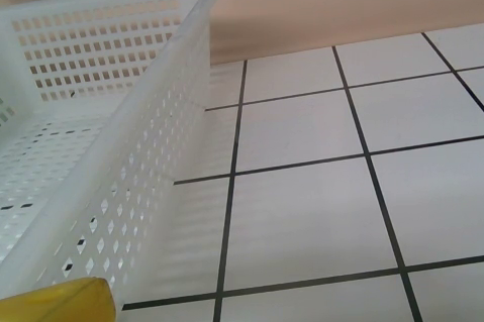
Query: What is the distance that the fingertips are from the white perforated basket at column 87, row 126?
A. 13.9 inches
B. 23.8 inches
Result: A.
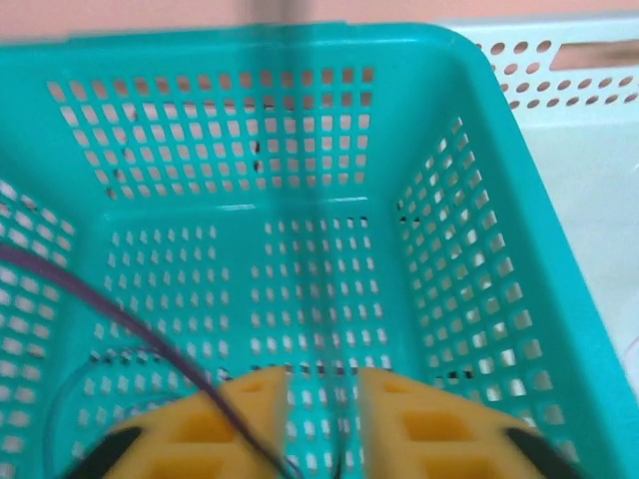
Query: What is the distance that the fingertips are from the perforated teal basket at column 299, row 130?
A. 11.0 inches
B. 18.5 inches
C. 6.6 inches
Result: C.
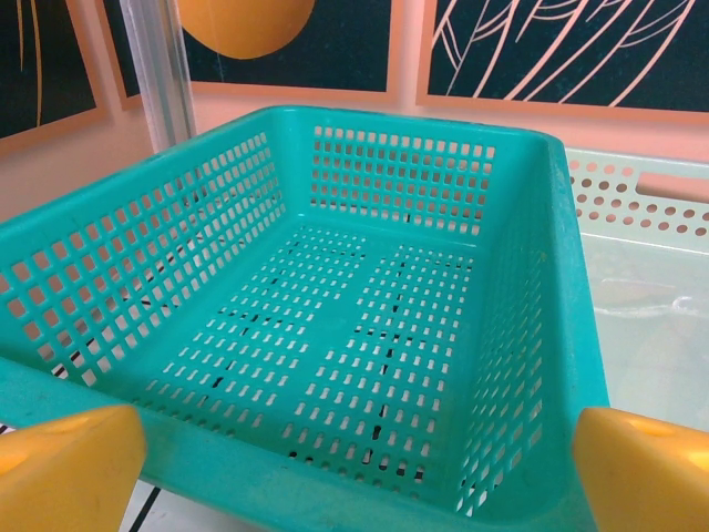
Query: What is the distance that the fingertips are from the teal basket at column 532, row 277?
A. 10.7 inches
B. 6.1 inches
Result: B.
